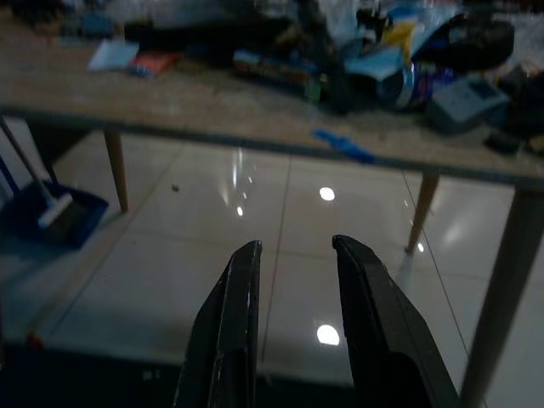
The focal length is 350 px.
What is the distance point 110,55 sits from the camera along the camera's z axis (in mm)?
532

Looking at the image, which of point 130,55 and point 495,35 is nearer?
point 495,35

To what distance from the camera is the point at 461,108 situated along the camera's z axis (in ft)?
1.25

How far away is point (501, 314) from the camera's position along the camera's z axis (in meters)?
0.55

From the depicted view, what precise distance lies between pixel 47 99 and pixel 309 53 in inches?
12.69

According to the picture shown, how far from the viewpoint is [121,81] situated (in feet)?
1.53

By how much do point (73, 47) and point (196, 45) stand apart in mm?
216

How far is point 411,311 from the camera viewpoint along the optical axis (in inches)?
2.95

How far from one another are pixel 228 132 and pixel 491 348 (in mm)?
570

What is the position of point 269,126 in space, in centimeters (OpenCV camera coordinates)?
(-0.1, -7.8, 37.6)

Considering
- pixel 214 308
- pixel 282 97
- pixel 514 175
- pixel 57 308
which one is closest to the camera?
pixel 214 308

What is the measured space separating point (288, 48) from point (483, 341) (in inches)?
22.47

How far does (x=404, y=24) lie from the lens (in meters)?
0.42

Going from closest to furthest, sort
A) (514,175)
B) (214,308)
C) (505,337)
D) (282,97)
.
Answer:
(214,308) → (514,175) → (282,97) → (505,337)

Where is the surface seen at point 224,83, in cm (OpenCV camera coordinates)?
(-6.2, -15.6, 47.2)

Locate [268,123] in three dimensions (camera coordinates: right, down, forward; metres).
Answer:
(-0.003, -0.082, 0.382)

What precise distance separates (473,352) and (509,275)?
0.18 m

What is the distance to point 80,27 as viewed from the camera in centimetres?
61.2

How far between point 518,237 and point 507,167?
0.22 meters

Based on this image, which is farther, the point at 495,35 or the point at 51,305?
the point at 51,305

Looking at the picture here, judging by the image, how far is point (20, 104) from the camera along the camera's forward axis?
0.39m

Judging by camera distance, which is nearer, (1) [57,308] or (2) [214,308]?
(2) [214,308]

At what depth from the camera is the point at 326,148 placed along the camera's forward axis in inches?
13.99
